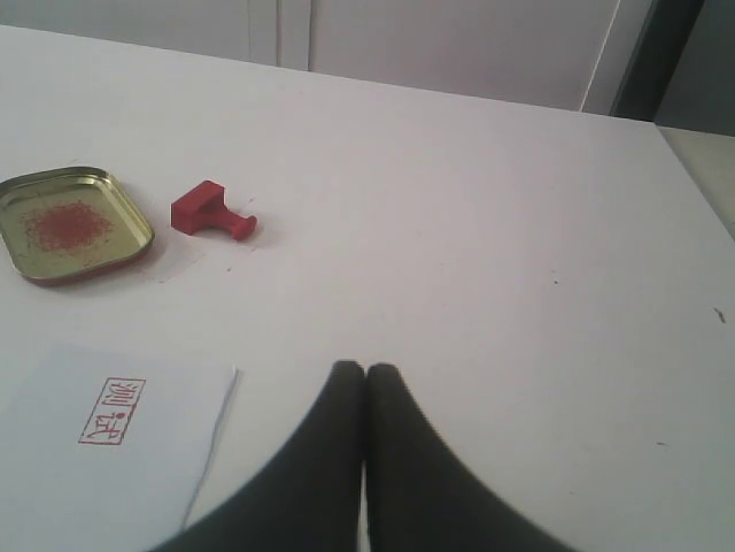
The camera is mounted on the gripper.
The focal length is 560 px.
extra camera distance pixel (498, 171) compared to pixel (130, 253) - 16 centimeters
extra camera distance pixel (528, 263) compared to pixel (427, 335) - 7 centimeters
farther from camera (pixel (102, 416) vs pixel (507, 361)) - Pixel (507, 361)
line length pixel (528, 263) to pixel (102, 416) - 31 centimeters
pixel (106, 381) z distance from camera - 32 centimeters
measured distance pixel (498, 171) to pixel (507, 361) - 26 centimeters
